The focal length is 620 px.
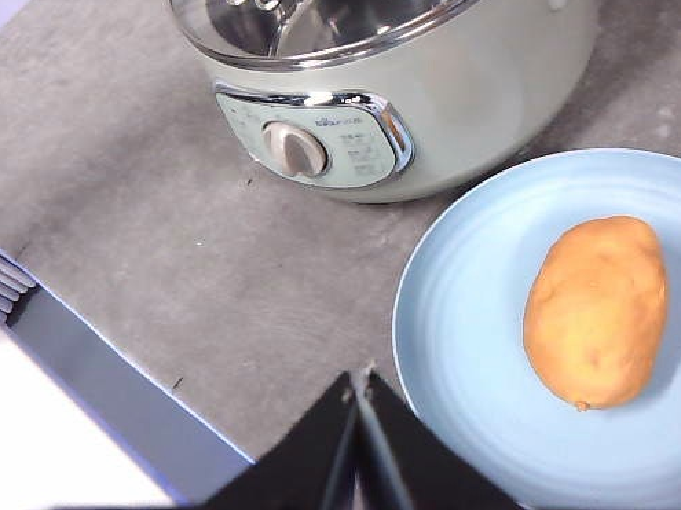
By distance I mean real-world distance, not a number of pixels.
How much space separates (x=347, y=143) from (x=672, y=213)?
0.179 m

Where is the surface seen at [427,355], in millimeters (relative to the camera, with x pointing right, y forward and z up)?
(48, 339, -56)

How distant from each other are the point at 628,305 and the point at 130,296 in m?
0.335

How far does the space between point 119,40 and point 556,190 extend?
1.575 ft

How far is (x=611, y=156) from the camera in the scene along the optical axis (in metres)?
0.342

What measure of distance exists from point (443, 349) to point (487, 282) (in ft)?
0.155

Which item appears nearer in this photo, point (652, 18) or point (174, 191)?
point (652, 18)

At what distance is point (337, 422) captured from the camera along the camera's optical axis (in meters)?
0.104

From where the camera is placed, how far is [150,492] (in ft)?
1.221

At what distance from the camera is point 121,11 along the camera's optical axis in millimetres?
666

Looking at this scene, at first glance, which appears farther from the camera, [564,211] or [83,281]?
[83,281]

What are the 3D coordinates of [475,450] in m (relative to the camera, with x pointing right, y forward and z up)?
(0.068, 0.307, -0.098)

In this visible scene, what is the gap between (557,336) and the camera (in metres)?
0.271

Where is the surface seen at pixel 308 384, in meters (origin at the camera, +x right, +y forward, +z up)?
(-0.019, 0.366, -0.077)

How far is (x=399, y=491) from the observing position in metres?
0.083

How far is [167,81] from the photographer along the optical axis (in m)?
0.572

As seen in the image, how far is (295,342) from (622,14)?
1.020ft

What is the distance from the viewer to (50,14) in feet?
2.366

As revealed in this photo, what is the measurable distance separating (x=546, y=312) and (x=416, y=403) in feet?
0.278

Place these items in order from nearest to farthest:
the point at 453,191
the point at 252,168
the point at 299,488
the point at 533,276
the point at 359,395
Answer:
1. the point at 299,488
2. the point at 359,395
3. the point at 533,276
4. the point at 453,191
5. the point at 252,168

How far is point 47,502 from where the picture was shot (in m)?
0.394

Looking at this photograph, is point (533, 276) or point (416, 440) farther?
point (533, 276)

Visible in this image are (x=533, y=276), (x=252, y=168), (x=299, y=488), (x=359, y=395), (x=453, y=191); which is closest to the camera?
(x=299, y=488)
